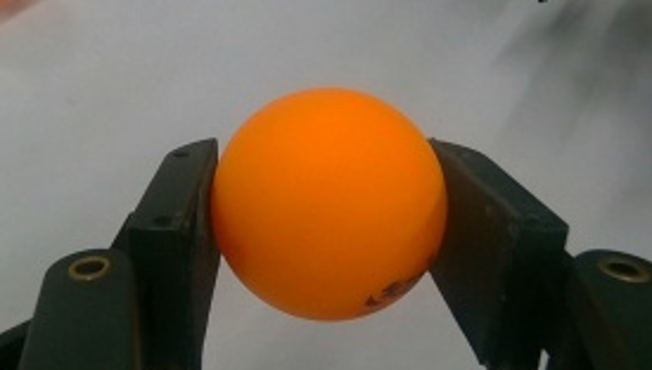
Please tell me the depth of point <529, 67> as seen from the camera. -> 25.7 centimetres.
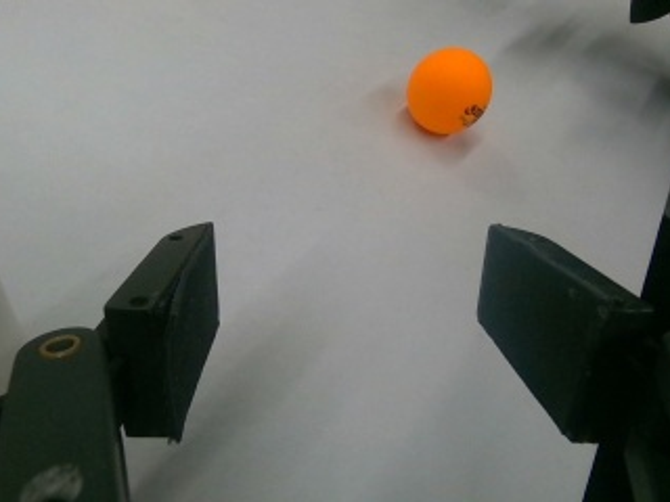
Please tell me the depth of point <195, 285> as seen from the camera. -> 8.6 centimetres.
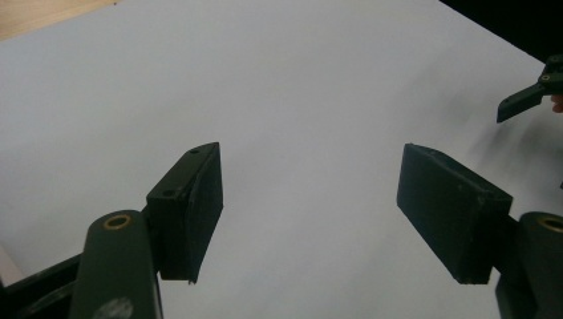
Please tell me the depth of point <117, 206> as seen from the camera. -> 20.4 centimetres.
